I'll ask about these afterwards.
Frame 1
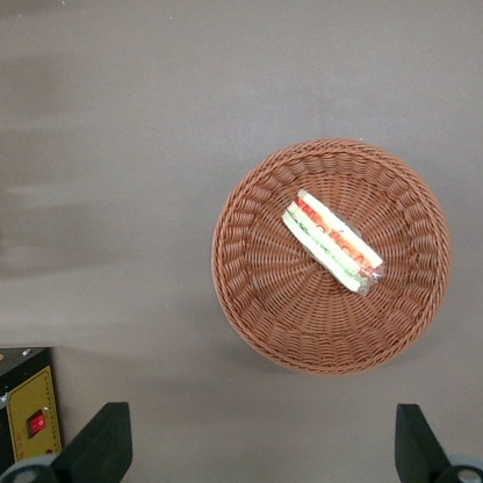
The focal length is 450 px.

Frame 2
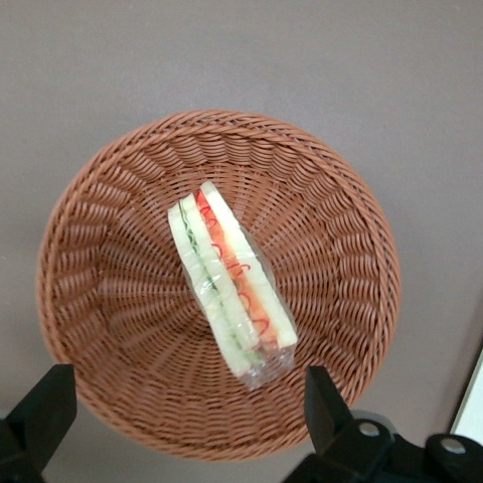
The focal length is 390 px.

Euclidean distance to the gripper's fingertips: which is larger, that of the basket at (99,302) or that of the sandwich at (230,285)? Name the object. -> The basket
